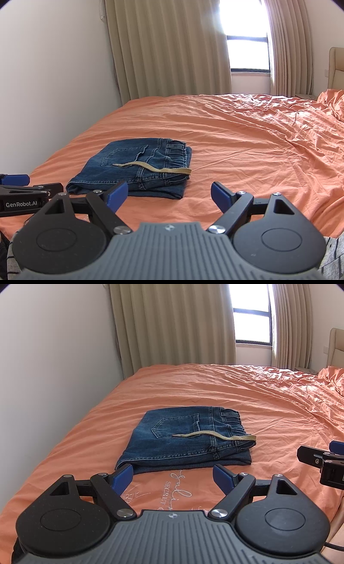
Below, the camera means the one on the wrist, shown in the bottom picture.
[request] Depth reading at the orange bed near (269, 405)?
[reply] 60.0 centimetres
[request] Order the jeans near (185, 439) and pixel (121, 507) by distance to the camera: which is closest?
[reply] Pixel (121, 507)
[request] Checking: how far is the beige drawstring near (215, 434) from my camera right now?
[reply] 38.2 centimetres
[request] Tell me how far into the scene pixel (177, 471) sits, measured from the camera.
[reply] 36.3 centimetres
[request] How far is the jeans near (185, 439) to the beige drawstring near (215, 434)?
[reply] 7.5 centimetres
[request] What is the distance between the camera and pixel (43, 487)?
[reply] 31.0 centimetres
